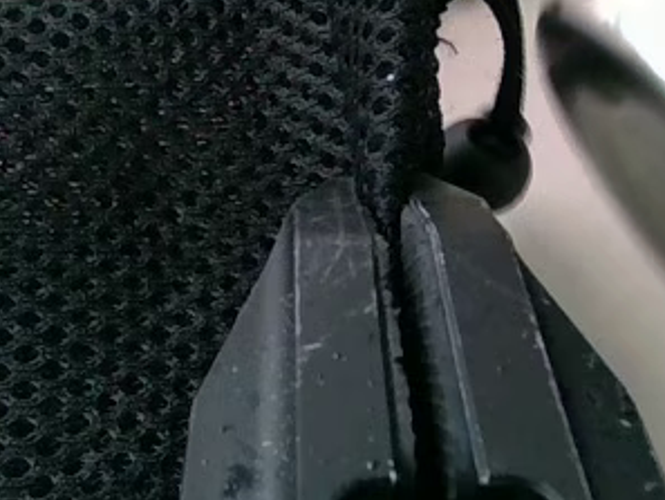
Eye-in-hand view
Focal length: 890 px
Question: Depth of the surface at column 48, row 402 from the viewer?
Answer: About 9.2 centimetres

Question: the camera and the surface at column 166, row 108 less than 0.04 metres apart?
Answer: Nope

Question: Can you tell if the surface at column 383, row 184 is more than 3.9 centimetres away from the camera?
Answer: Yep

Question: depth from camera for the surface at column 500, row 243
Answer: About 7.2 centimetres

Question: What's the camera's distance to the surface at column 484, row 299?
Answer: About 6.7 centimetres

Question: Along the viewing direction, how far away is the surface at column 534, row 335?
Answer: About 6.5 centimetres

